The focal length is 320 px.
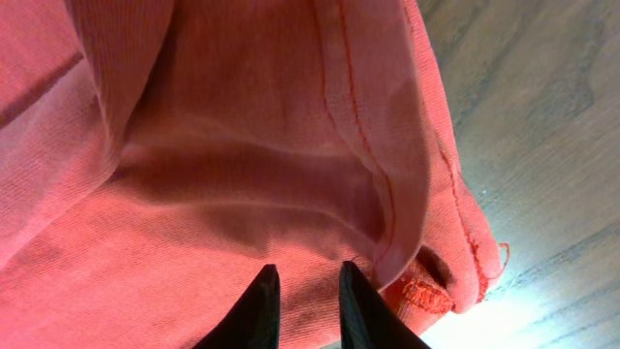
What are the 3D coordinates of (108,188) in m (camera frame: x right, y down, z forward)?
(-0.061, 0.005, 0.095)

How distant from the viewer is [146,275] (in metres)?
0.11

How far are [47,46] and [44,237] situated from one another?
2.35 inches

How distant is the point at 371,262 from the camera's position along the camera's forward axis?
0.326 ft

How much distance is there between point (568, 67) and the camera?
0.287 feet

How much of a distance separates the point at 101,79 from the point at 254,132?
0.130ft

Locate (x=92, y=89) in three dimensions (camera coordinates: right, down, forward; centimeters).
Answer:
(-5.7, -2.2, 8.3)

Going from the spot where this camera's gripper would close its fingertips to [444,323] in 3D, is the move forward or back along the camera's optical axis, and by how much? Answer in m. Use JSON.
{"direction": "forward", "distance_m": 0.025}

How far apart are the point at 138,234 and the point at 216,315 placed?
1.68 inches

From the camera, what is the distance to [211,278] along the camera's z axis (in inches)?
4.34

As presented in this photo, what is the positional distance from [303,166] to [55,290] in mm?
99

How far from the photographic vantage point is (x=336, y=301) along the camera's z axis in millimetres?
112

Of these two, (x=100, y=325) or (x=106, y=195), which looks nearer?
(x=106, y=195)

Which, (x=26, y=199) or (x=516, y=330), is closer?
(x=26, y=199)

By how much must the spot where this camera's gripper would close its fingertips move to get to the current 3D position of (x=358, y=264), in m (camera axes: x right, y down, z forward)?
(0.017, -0.005, 0.008)

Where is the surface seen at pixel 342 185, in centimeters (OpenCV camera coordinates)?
(1.1, 0.4, 9.4)

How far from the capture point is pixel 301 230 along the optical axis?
101 mm

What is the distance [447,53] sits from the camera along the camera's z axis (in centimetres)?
8.7

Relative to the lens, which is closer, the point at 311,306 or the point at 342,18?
the point at 342,18

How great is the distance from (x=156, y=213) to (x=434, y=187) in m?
0.08

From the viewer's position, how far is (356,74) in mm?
82

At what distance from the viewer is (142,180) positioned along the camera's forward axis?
0.09 metres

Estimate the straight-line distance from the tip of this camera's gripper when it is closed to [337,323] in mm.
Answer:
32

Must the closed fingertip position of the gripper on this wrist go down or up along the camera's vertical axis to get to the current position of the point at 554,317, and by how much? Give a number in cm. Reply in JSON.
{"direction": "down", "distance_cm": 2.0}

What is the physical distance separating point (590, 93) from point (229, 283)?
128mm
